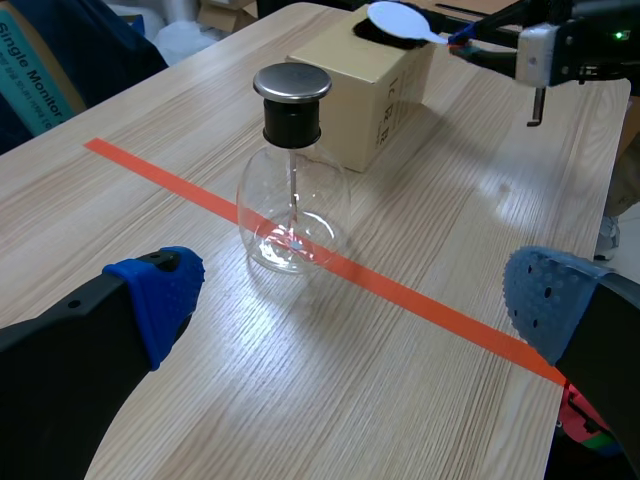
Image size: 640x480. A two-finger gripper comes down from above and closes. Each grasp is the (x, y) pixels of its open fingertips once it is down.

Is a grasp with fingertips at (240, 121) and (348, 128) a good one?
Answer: Yes

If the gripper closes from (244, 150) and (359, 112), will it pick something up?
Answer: Yes

